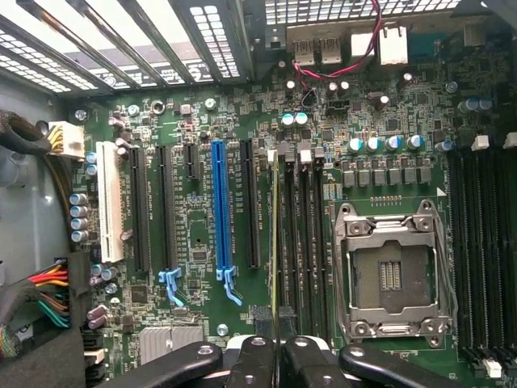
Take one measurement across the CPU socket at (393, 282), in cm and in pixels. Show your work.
Real size ≈ 8.5 cm
Endpoints: (390, 216), (396, 336)
Size in the image = √((396 − 390)² + (336 − 216)²) = 120 px
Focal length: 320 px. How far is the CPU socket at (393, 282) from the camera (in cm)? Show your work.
Depth = focal length × real size / size in the image = 320 × 8.5 / 120 = 22.7 cm
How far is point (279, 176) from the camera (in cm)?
23.1
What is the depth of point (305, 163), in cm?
21.6
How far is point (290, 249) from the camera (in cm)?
23.1
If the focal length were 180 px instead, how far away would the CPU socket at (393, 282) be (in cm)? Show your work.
Depth = focal length × real size / size in the image = 180 × 8.5 / 120 = 12.8 cm
